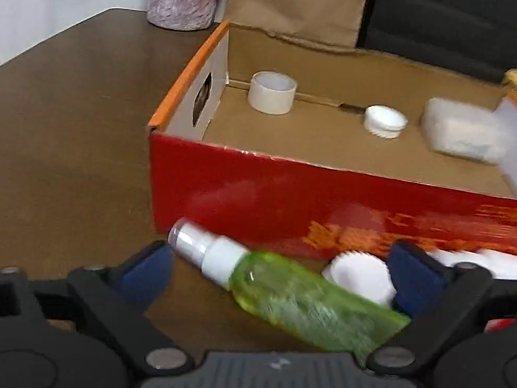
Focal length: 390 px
If the white lid were shoved to the right across the picture, would it head toward the edge or the middle?
A: the middle
B: the edge
B

Suppose the image is mirrored top-to-bottom; is the green spray bottle located at 309,297 then positioned higher in it than the tape roll?
A: no
B: yes
B

Spin the picture half a turn in its own plane. Which side of the tape roll is the white lid on then, right or left?
A: left
B: right
A

In the OpenGL convention, where the camera looks down the negative z axis, which object has the more negative z value, the green spray bottle located at 309,297 or the white lid?
A: the green spray bottle
B: the white lid
B

If the gripper ignored the item closer to the image's top edge, which of the green spray bottle located at 309,297 or the white lid would it pick?
A: the green spray bottle
B: the white lid
A

If an ultrasonic sensor beside the lens pinged both, which echo would return last: the green spray bottle located at 309,297 or the white lid?
A: the white lid
B: the green spray bottle
A

